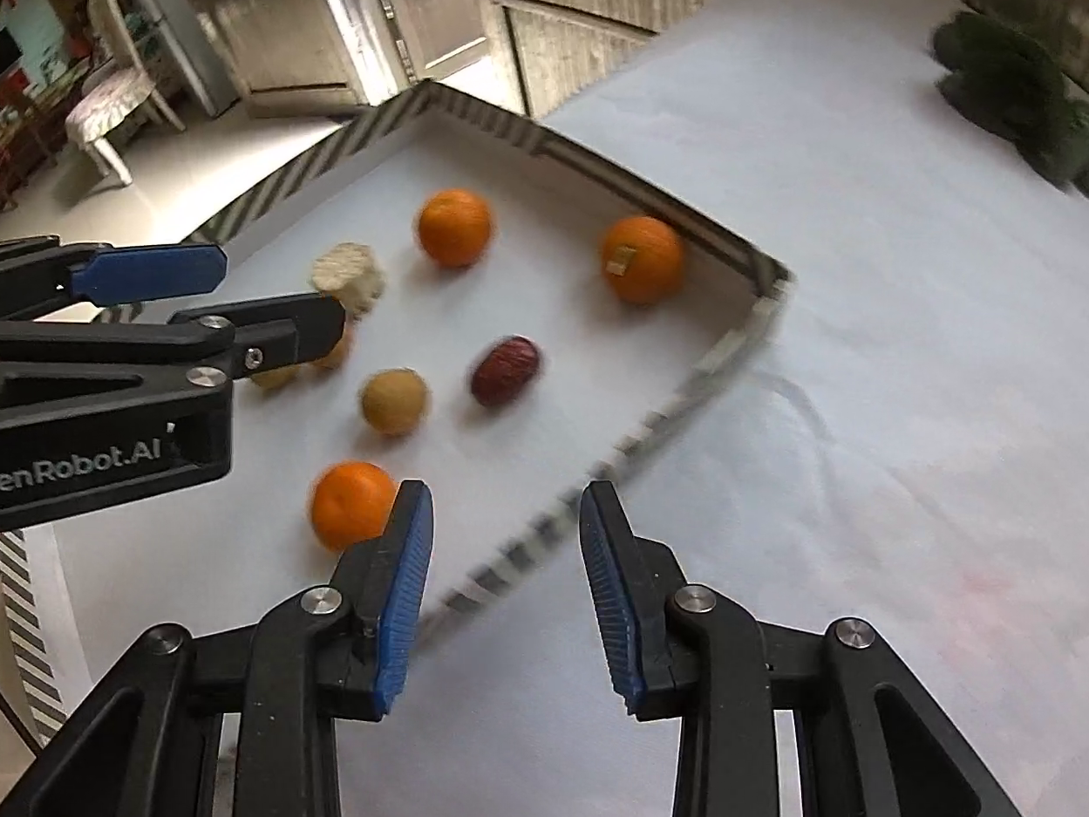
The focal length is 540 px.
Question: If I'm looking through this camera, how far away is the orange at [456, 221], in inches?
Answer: 8.2 inches.

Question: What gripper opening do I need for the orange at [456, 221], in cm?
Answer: 3.0 centimetres.

